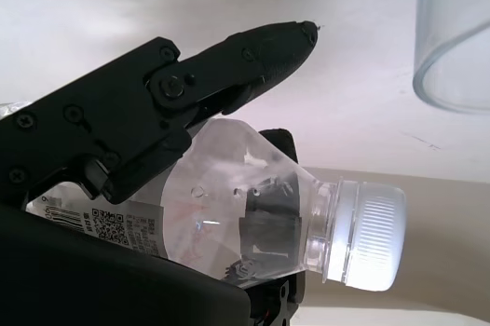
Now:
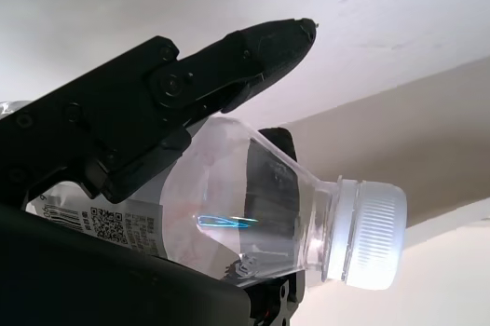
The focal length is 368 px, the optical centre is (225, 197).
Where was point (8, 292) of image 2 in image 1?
on the gripper
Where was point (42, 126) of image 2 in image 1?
on the gripper
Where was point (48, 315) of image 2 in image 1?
on the gripper
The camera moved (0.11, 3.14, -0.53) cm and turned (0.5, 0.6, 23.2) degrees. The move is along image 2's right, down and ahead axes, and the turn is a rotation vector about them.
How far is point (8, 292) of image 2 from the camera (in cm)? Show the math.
In image 1: it moves with the camera, so can't triangulate
Depth by eye ≈ 5.1 cm
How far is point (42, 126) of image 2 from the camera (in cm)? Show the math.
In image 1: it moves with the camera, so can't triangulate
Depth by eye ≈ 7.2 cm
